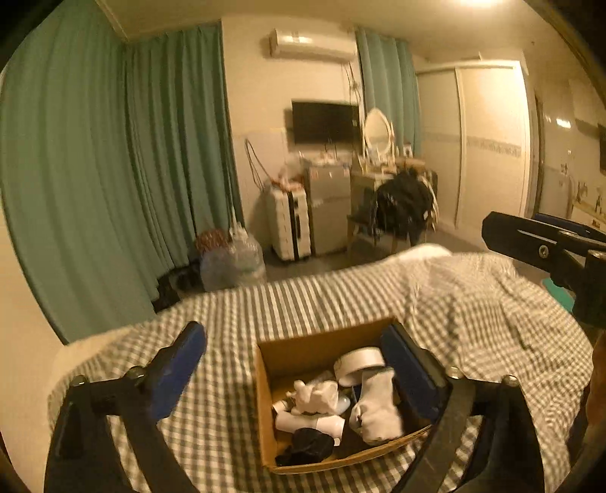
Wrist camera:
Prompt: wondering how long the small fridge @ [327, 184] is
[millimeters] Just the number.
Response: 781

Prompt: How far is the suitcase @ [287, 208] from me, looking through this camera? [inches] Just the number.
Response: 71.5

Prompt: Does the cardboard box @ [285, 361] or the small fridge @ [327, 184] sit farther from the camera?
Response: small fridge

